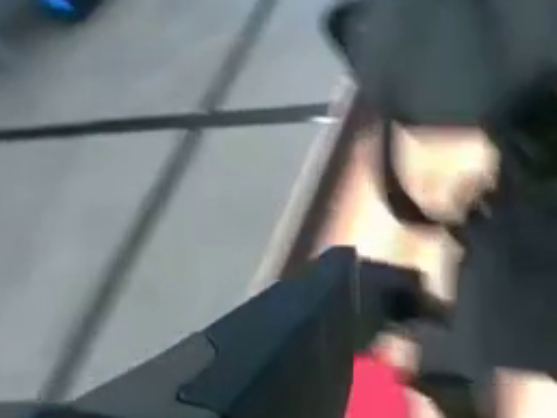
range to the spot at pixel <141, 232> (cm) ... 237.5
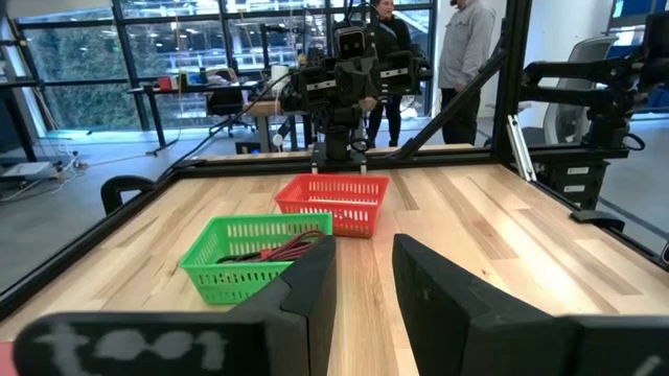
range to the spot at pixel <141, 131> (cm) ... 432.1
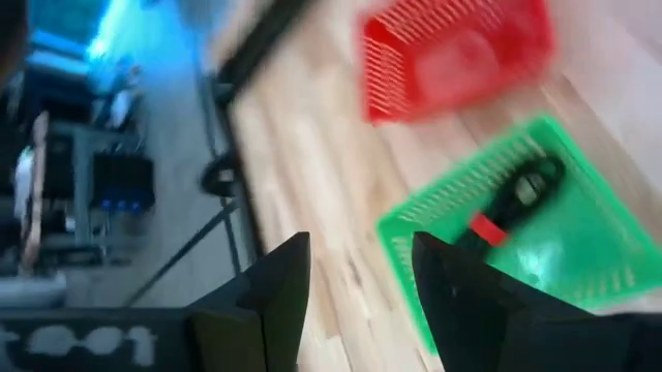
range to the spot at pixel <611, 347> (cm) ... 3.9
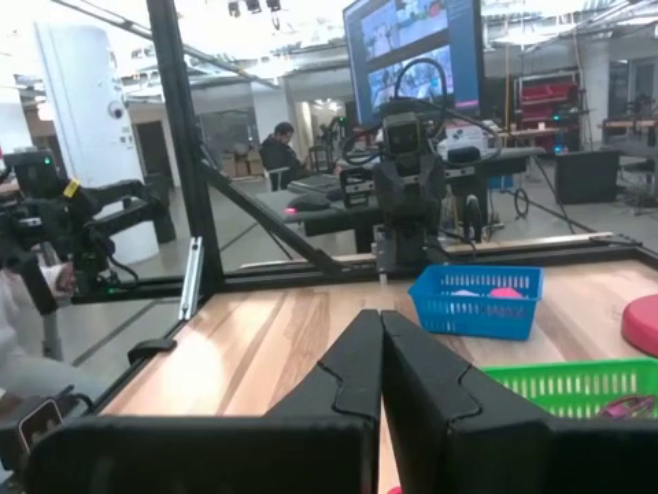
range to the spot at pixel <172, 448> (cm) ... 3.6
